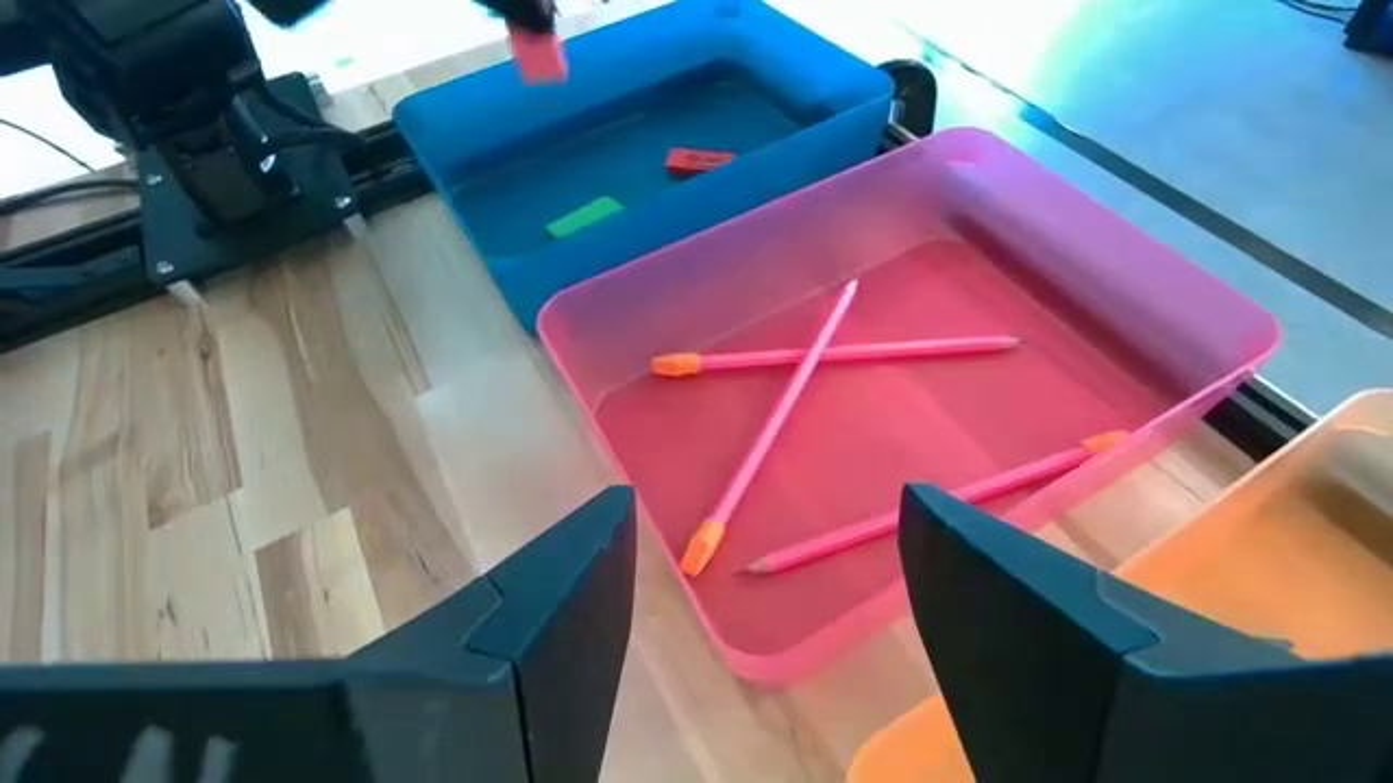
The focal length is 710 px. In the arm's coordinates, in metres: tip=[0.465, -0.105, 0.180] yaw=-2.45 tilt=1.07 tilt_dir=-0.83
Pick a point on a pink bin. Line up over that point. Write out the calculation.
Pink bin: pixel (1219, 316)
Going straight down, the gripper lands: below the image
Gap right in the image ≈ 0.191 m
Gap up in the image ≈ 0.159 m
Image right, in the arm's axes = (cos(yaw), sin(yaw)) = (cos(-2.45), sin(-2.45)) = (-0.770, -0.638)
Image up, in the arm's axes = (-sin(yaw), cos(yaw)) = (0.638, -0.770)
Move = gap right × image right + gap up × image up = 0.191 × (-0.770, -0.638) + 0.159 × (0.638, -0.770) = (-0.046, -0.244) m
Target = tip + move = (0.465, -0.105) + (-0.046, -0.244) = (0.419, -0.349) m
Length of the move = √((-0.046)² + (-0.244)²) = 0.248 m
Lined up before the move (within 0.02 m)? 0.248 ≥ 0.02, so no
